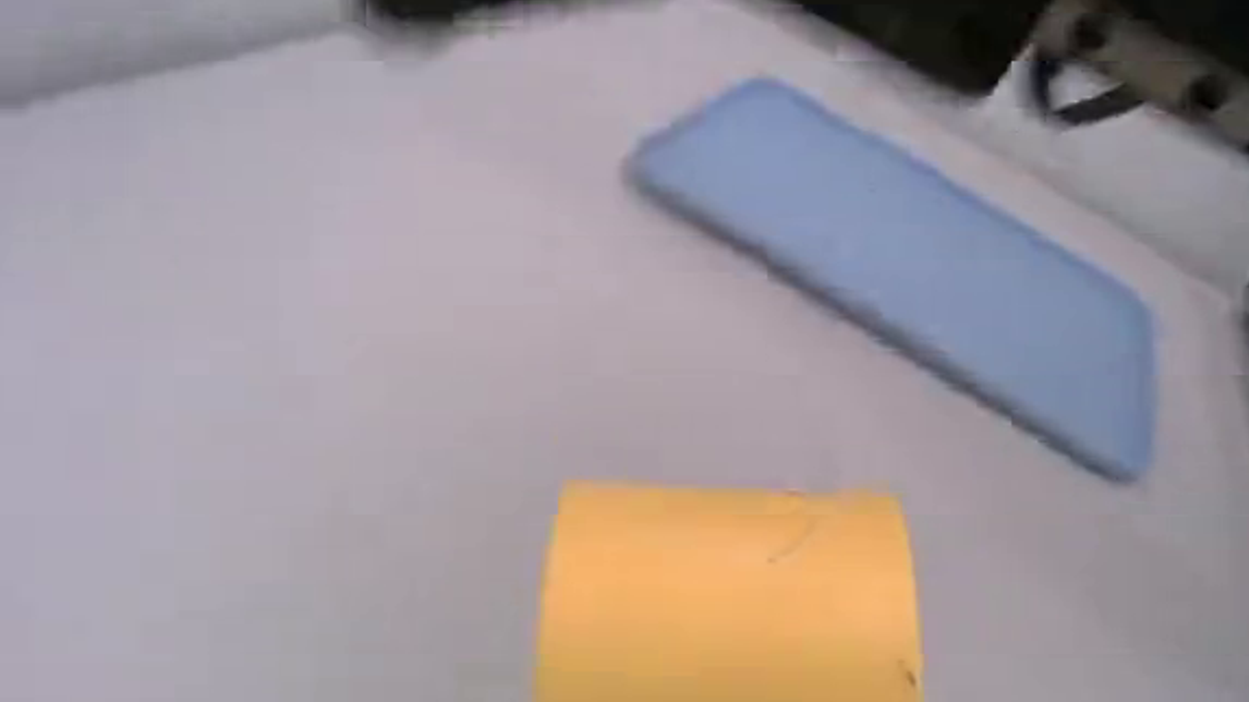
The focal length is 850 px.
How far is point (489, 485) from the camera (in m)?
0.34
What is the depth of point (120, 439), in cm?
29.5
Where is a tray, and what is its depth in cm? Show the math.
Pixel: (894, 251)
Edge pixels: (686, 117), (1154, 405)
Span in the image = sqrt((1154 - 686)^2 + (405 - 117)^2) = 550 px
True span: about 40.7 cm
Distance = focal length * true span / span in the image = 850 * 40.7 / 550 = 62.9 cm
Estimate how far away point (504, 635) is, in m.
0.30
